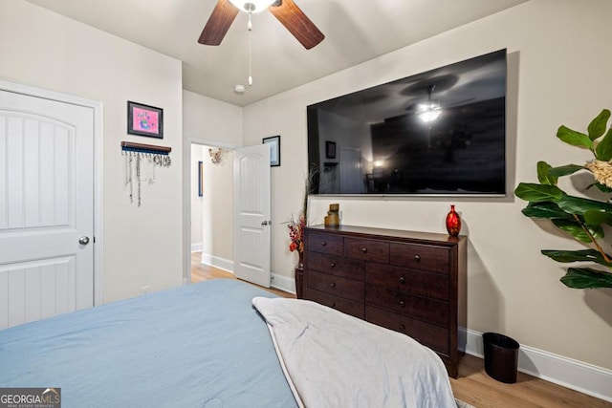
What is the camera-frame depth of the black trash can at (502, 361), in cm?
195.3
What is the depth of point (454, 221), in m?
2.221
